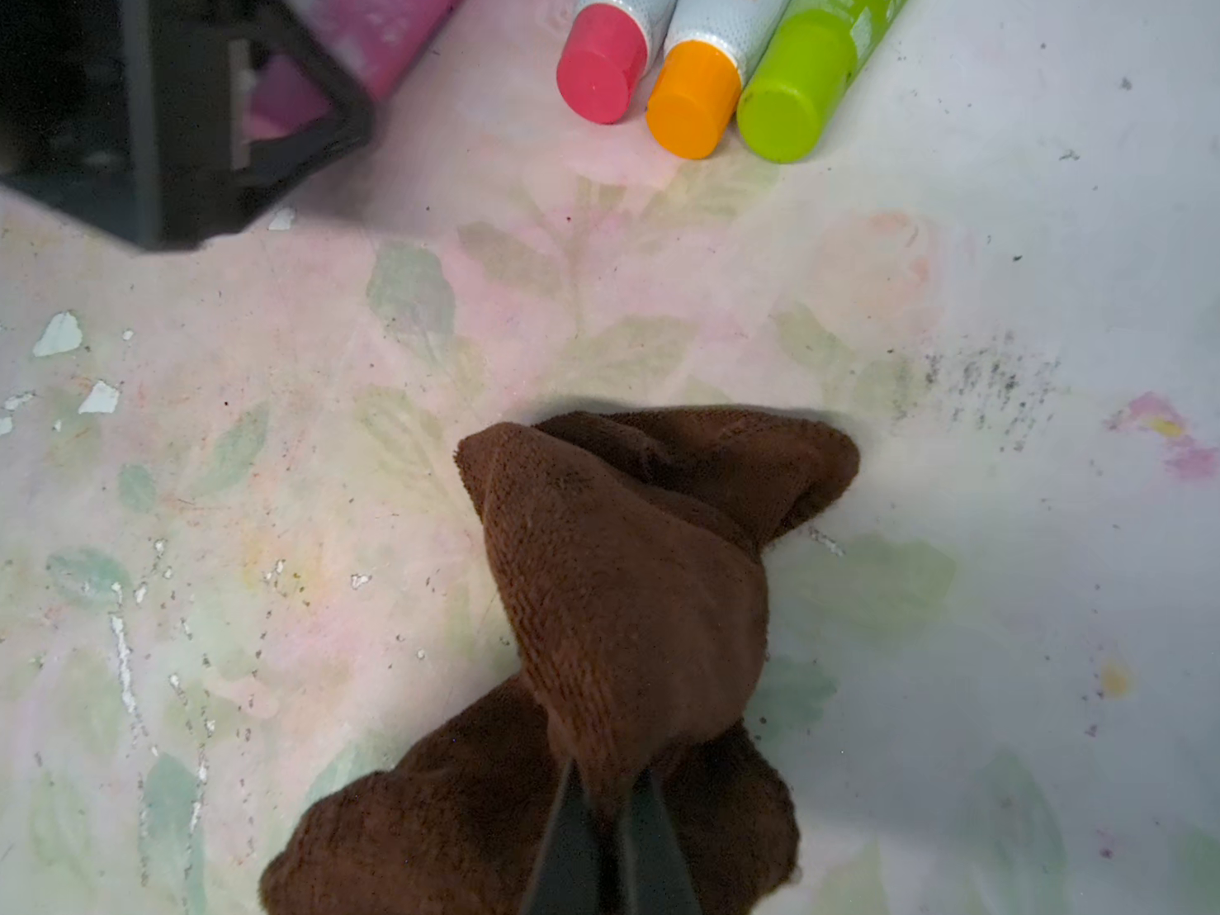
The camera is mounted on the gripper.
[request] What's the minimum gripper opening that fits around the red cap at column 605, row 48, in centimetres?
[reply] Approximately 2.7 centimetres.
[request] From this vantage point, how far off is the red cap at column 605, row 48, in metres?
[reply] The depth is 0.188 metres.
